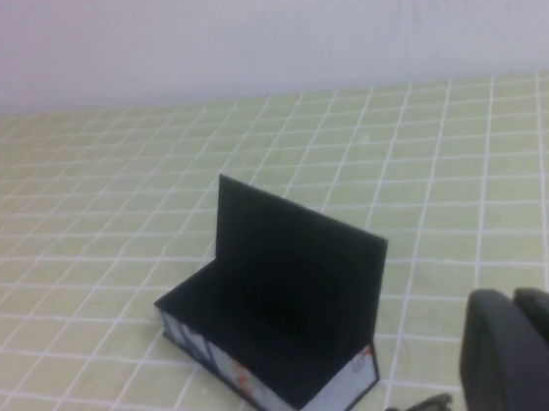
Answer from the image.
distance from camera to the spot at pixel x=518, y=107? 63.1 cm
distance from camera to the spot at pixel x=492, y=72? 69.7 cm
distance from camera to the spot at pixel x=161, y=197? 66.5 cm
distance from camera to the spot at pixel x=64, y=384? 46.4 cm
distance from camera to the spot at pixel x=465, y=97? 67.8 cm
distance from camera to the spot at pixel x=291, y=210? 39.6 cm
